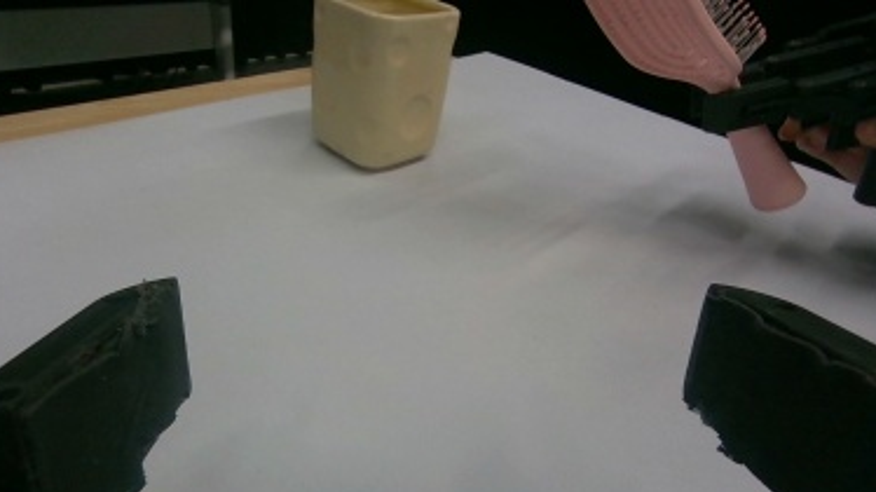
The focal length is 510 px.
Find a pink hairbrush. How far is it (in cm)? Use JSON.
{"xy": [682, 41], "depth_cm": 27.1}
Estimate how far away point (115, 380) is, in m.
0.070
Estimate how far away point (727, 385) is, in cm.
8.0
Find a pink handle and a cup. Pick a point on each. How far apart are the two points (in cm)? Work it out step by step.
Pink handle: pixel (774, 181), depth ≈ 31.8 cm
Cup: pixel (382, 41), depth ≈ 32.2 cm
Gap in the image plane ≈ 26.2 cm
Depth gap = 32.2 - 31.8 = 0.4 cm
Distance = sqrt(gap in the image plane^2 + depth gap^2) = sqrt(26.2^2 + 0.4^2) = 26.2 cm
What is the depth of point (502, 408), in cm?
22.7
